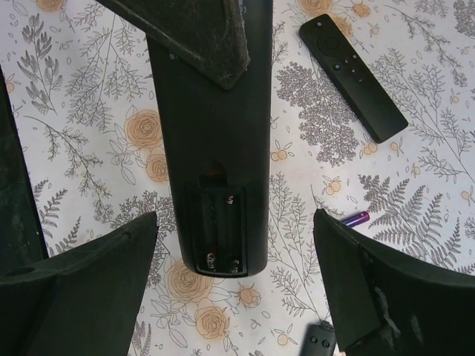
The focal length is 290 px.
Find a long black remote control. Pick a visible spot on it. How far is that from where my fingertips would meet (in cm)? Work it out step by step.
Where the fingertips would meet: pixel (235, 218), depth: about 14.9 cm
Long black remote control: pixel (361, 90), depth: about 29.6 cm
Ahead = object depth - fingertip depth = 29.6 - 14.9 = 14.7 cm
Right of the fingertips: about 12.8 cm
Down from the fingertips: about -11.1 cm
Total distance = sqrt(ahead^2 + right^2 + down^2) = sqrt(14.7^2 + 12.8^2 + (-11.1)^2) = 22.4 cm
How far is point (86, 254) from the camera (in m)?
0.089
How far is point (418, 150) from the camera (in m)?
0.302
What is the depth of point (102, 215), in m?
0.262
